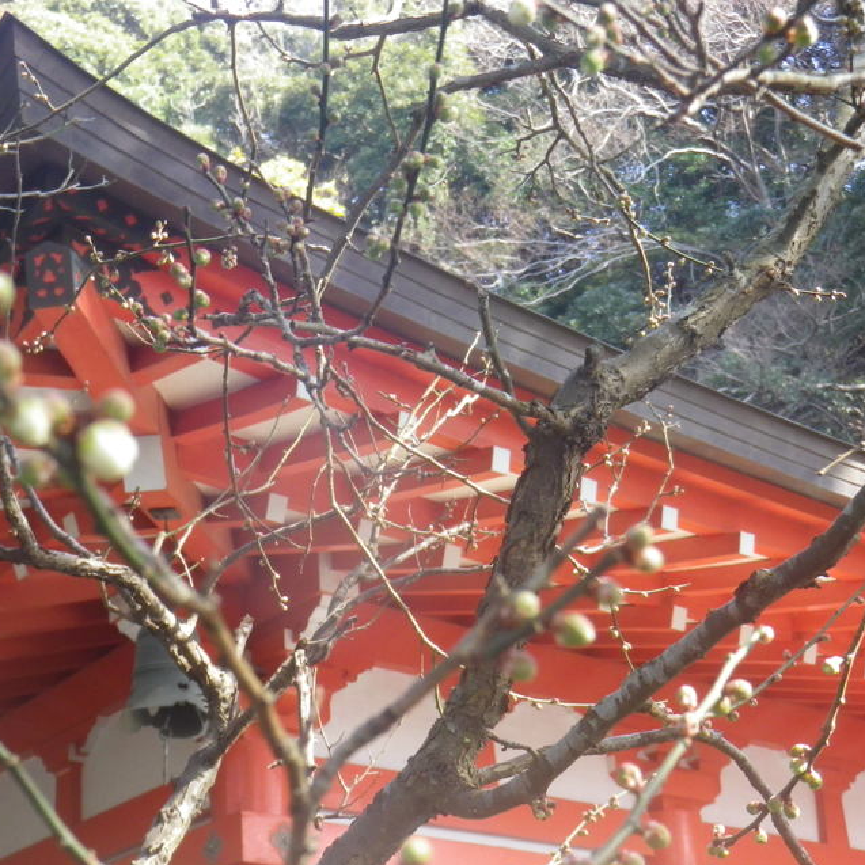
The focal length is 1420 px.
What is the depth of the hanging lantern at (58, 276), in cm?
296.7
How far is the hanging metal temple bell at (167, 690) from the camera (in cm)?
386.7
